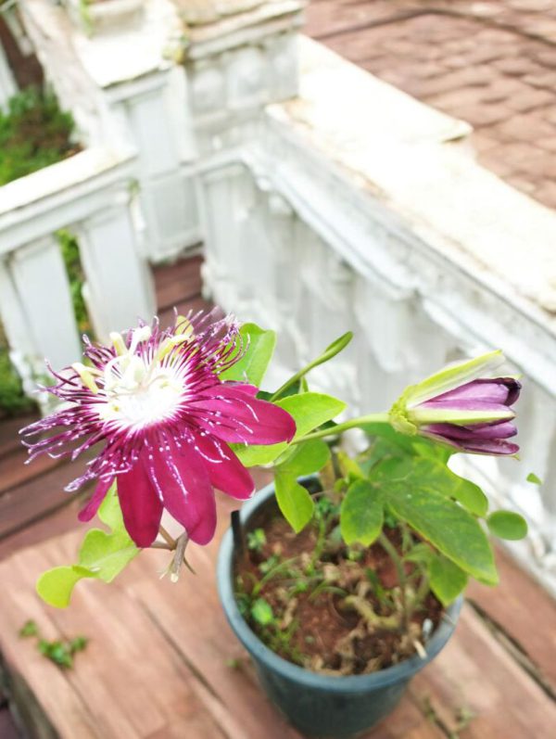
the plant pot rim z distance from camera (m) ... 0.90
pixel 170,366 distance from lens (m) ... 0.74
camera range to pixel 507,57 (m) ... 1.30
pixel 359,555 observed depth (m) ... 0.95
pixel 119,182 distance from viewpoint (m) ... 1.10
